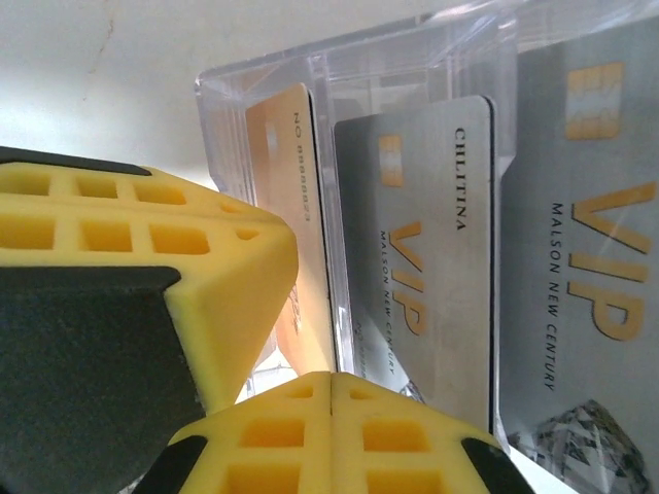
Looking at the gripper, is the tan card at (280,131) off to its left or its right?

left

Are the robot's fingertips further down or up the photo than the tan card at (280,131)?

down

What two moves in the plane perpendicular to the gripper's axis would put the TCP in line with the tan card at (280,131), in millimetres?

13 millimetres to the left, 53 millimetres up

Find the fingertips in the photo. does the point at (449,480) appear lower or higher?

lower

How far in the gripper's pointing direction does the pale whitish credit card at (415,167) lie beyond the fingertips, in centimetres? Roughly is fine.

1 centimetre

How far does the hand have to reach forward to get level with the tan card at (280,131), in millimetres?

31 millimetres

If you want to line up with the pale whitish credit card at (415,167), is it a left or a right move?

right

